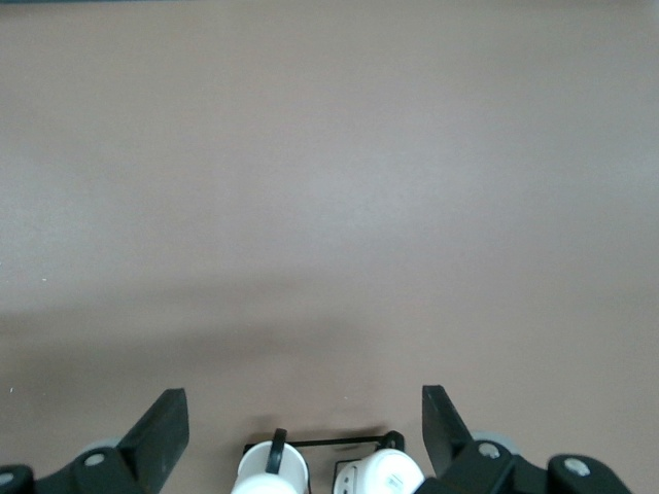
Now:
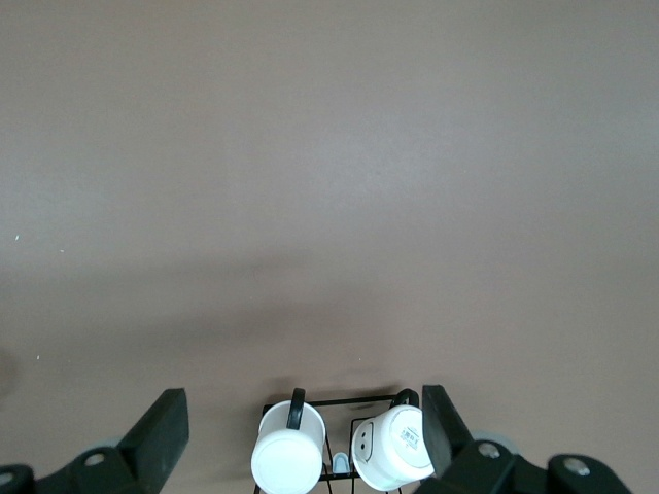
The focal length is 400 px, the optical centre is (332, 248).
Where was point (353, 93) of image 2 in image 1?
[344, 130]
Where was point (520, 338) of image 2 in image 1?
[510, 378]
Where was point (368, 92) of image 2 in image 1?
[358, 129]
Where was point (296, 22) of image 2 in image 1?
[289, 61]
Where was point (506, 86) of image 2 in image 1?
[494, 127]
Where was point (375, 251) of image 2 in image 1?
[363, 287]
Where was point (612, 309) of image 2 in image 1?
[602, 350]
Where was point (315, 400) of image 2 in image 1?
[298, 440]
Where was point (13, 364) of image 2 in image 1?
out of view
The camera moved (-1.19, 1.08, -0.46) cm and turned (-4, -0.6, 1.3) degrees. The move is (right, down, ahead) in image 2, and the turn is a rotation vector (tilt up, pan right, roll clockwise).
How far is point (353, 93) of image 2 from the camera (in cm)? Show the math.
In image 1: (344, 130)
Lens distortion: small
Without the rotation = (344, 130) rotated by (4, 0.6, -1.3) degrees = (345, 99)
Disparity in x = 345 - 353 = -8 px, too small to triangulate
Depth ~ 57.7 cm
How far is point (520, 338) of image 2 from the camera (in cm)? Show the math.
In image 1: (510, 378)
Lens distortion: small
Without the rotation = (510, 378) rotated by (4, 0.6, -1.3) degrees = (514, 344)
Disparity in x = 514 - 520 = -6 px, too small to triangulate
Depth ~ 63.3 cm
